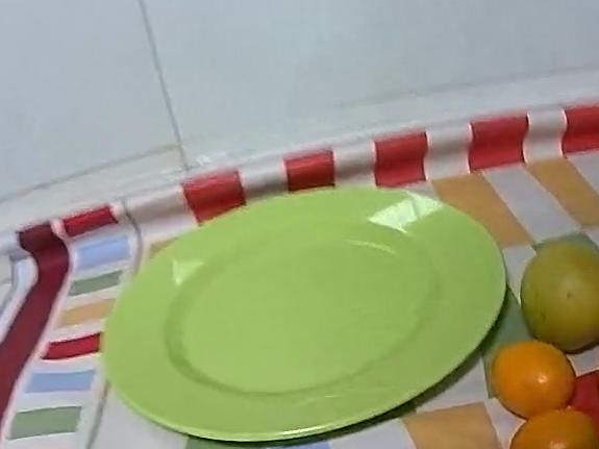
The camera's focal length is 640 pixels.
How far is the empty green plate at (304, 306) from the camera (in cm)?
33.5
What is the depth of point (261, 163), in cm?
43.8
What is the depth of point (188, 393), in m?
0.29
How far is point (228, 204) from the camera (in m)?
0.45
